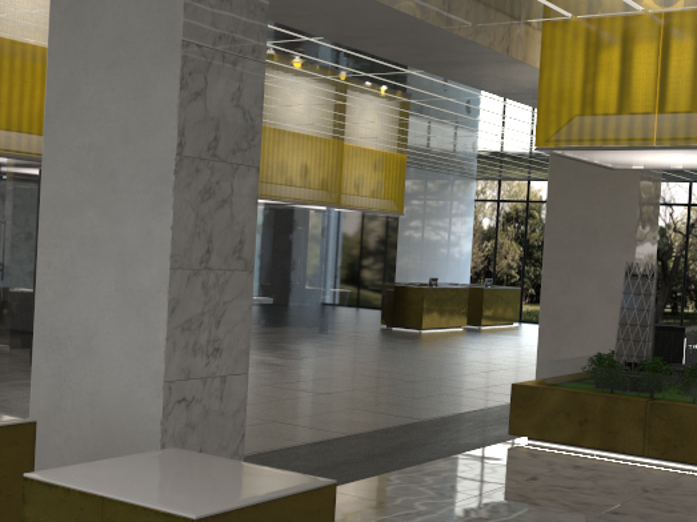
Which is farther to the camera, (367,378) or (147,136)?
(367,378)

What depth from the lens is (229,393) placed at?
1085 cm

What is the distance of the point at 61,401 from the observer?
1048cm

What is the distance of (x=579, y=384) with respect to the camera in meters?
17.1

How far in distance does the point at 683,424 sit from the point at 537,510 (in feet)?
13.9

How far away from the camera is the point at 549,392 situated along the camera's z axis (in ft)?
55.5

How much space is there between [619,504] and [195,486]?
777 centimetres

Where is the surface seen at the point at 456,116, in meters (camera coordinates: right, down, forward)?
(2.43, -3.41, 28.17)

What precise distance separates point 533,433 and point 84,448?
8.33 meters

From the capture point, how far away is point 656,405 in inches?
641

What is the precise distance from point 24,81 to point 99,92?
359 inches

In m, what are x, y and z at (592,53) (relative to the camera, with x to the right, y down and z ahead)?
(3.15, -2.77, 16.39)

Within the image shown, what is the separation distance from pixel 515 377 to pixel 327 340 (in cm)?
785

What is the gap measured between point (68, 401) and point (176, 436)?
115 cm

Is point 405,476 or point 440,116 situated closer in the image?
point 405,476

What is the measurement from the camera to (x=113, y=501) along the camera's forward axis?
6.26m

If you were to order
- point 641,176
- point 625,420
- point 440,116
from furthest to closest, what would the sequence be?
point 440,116 → point 641,176 → point 625,420

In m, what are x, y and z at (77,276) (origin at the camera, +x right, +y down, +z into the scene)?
(-2.50, 0.14, 10.41)

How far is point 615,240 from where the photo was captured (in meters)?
22.2

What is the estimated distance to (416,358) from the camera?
29.4 m

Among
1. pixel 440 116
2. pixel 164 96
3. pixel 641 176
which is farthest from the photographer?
pixel 440 116

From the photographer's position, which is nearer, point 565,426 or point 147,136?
point 147,136

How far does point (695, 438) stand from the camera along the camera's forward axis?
16055 millimetres
